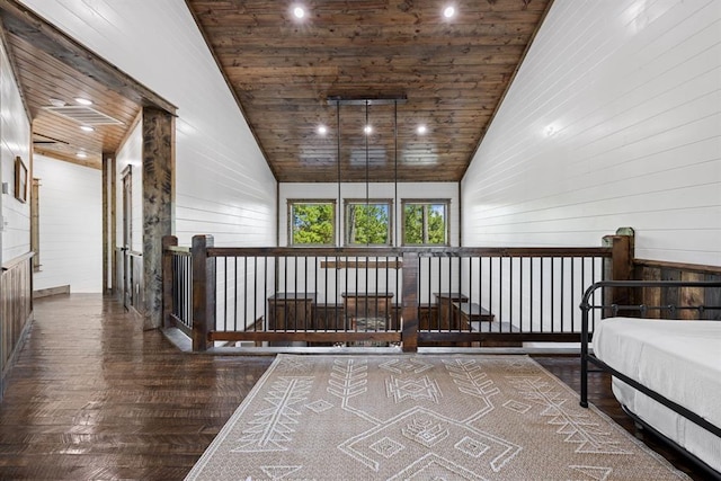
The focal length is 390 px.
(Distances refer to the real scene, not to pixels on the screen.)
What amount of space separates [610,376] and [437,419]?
1544mm

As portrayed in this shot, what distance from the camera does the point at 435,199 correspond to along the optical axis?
859cm

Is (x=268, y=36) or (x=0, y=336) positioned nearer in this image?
(x=0, y=336)

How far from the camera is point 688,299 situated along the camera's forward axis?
2.65 metres

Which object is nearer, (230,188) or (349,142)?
(230,188)

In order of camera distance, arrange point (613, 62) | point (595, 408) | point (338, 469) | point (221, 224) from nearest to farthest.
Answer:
point (338, 469) → point (595, 408) → point (613, 62) → point (221, 224)

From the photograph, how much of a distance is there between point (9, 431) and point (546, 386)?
124 inches

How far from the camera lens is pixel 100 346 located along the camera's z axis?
364 cm

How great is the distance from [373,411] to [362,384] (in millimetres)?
407

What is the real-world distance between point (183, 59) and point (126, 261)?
10.1 ft

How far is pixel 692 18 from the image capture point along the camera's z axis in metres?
2.47

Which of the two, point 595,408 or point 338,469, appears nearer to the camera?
point 338,469

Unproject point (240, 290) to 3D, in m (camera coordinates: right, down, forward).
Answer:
(-1.93, 0.80, 6.20)

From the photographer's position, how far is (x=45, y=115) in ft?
16.2

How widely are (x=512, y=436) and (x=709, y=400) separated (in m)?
0.85

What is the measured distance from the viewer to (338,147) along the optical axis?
689 centimetres

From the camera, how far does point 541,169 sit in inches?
180

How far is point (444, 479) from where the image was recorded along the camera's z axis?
5.36 feet

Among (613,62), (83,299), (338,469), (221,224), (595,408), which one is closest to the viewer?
(338,469)

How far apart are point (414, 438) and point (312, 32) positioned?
183 inches

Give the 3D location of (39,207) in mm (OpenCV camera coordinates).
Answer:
(-5791, -590, 6980)

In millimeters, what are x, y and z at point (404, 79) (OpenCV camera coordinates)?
(632, -2289, 5488)

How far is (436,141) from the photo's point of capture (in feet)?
22.8
